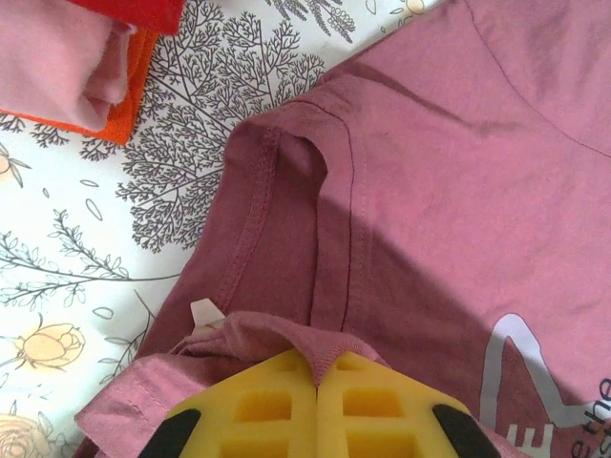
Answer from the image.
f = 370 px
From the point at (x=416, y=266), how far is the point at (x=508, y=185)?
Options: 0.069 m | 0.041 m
0.069 m
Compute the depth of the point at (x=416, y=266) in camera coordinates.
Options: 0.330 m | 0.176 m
0.176 m
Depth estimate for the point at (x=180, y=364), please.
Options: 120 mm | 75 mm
120 mm
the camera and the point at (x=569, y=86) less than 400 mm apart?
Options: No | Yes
Yes
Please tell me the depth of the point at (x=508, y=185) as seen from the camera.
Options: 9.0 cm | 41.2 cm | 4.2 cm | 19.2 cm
19.2 cm
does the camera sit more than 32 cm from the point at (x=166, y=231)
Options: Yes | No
No
